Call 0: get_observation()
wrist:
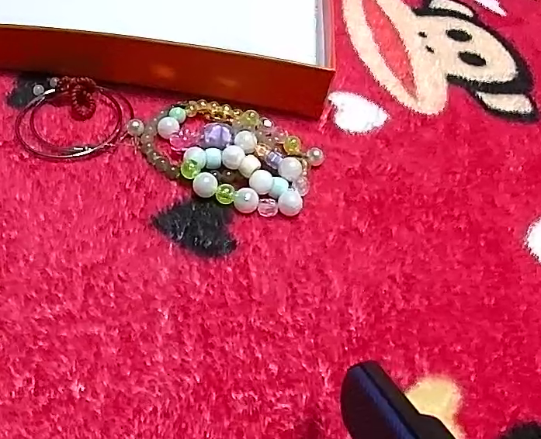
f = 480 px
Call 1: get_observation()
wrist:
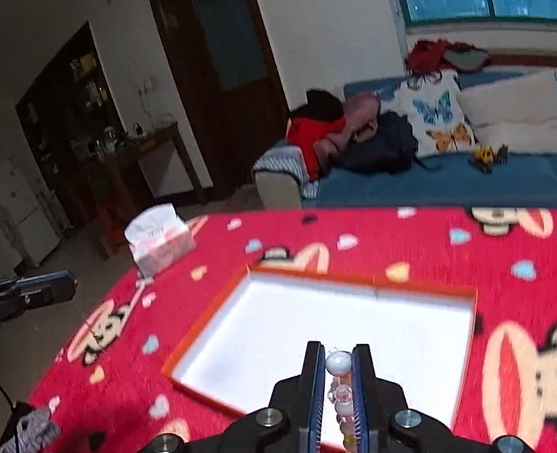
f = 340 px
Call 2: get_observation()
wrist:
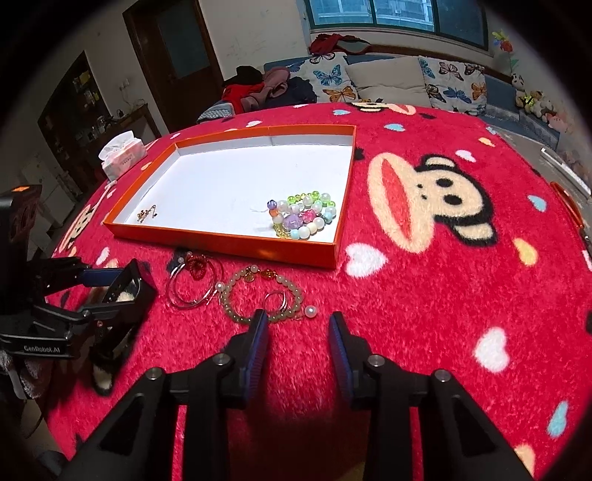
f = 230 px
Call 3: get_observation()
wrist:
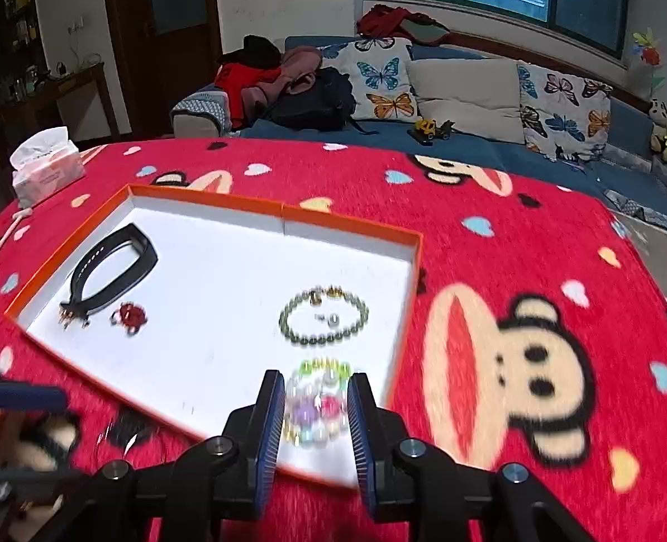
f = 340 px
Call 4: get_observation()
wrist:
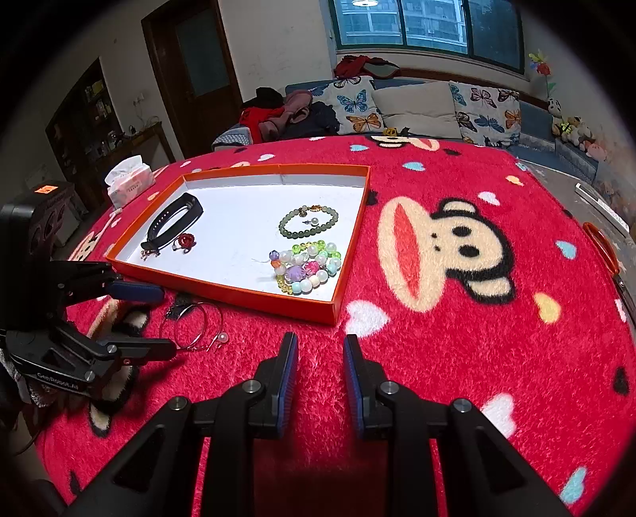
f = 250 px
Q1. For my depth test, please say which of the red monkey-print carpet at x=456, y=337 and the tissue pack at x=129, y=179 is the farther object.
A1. The tissue pack

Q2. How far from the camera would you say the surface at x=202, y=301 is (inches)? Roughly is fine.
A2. 8 in

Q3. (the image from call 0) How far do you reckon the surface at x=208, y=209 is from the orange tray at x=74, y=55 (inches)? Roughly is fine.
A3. 4 in

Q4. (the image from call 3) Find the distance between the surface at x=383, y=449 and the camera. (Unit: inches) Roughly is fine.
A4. 3 in

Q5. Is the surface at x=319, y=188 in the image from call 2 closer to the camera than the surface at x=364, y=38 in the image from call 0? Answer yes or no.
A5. Yes

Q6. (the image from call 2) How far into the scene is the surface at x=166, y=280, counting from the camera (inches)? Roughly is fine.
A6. 7 in

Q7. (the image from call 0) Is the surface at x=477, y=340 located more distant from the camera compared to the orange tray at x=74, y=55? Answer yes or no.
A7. No

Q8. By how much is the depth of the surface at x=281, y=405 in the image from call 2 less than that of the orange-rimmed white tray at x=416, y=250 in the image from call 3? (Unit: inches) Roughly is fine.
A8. 6 in

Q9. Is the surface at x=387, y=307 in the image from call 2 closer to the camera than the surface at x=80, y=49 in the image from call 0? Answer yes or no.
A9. Yes

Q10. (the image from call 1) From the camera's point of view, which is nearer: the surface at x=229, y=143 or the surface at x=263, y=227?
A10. The surface at x=263, y=227

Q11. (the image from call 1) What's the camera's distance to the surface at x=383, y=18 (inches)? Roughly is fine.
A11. 63 in

